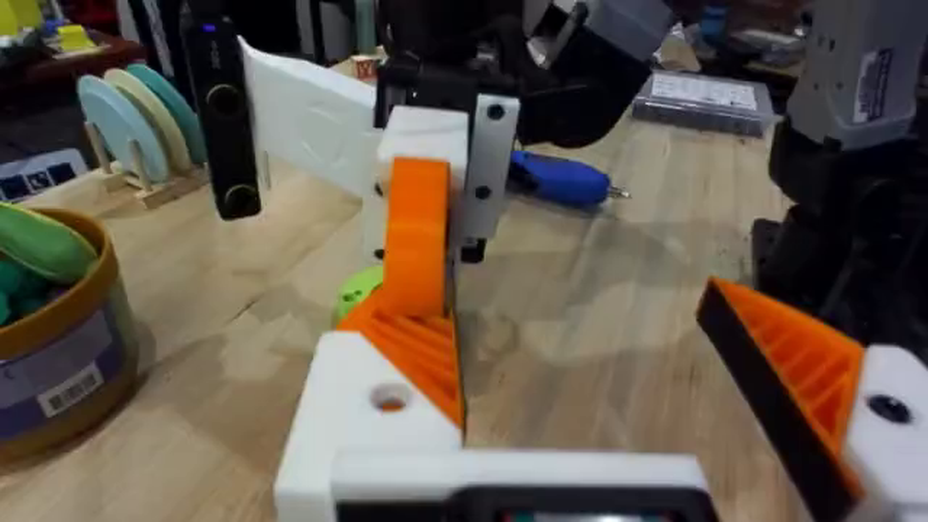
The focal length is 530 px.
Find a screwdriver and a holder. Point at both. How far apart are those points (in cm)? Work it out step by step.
Screwdriver: pixel (563, 177), depth ≈ 55.1 cm
Holder: pixel (173, 189), depth ≈ 54.8 cm
Offset across the image ≈ 40.6 cm
Depth offset = 55.1 - 54.8 = 0.3 cm
Straight-line distance = √(offset across the image² + depth offset²) = √(40.6² + 0.3²) = 40.6 cm
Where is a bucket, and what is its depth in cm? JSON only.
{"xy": [60, 348], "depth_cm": 28.1}
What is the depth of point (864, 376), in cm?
13.2
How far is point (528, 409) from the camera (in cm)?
35.2
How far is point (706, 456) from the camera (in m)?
0.328
